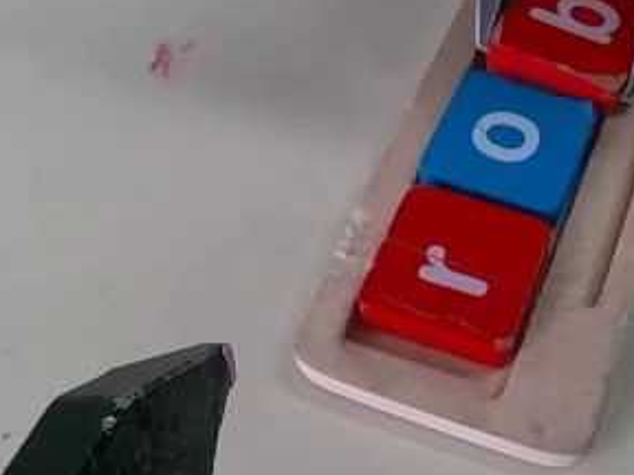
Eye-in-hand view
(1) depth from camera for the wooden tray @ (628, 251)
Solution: That's 171 mm.
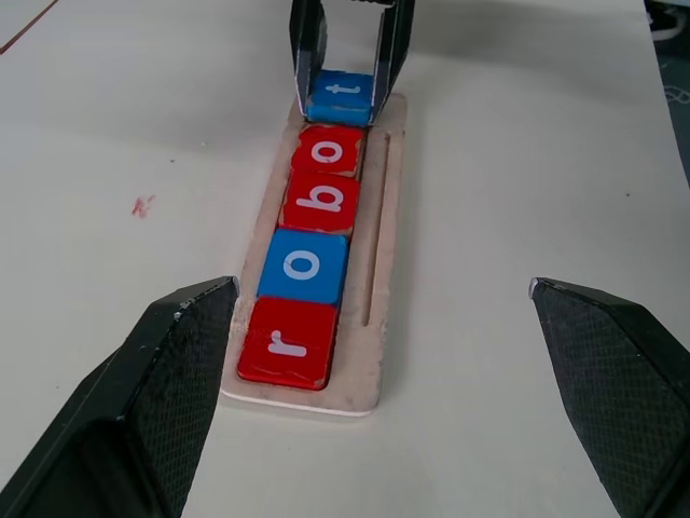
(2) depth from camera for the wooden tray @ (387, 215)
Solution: That's 184 mm.
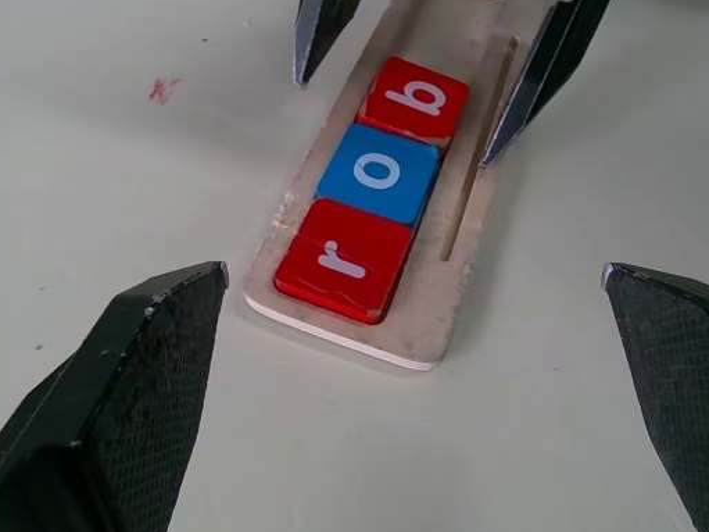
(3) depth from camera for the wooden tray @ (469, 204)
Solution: That's 171 mm.
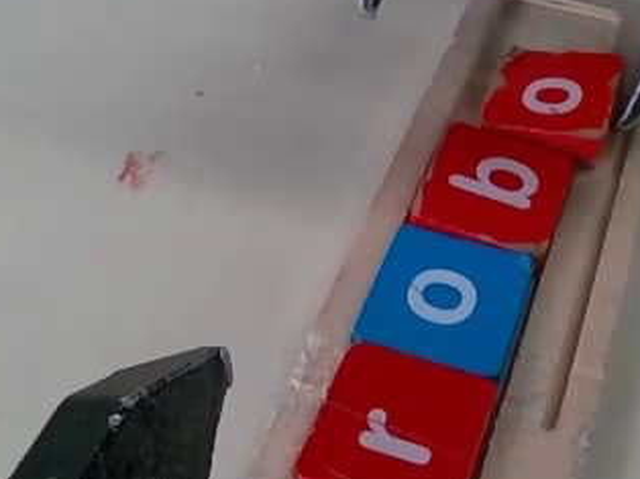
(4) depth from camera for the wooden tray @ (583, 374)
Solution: That's 157 mm.
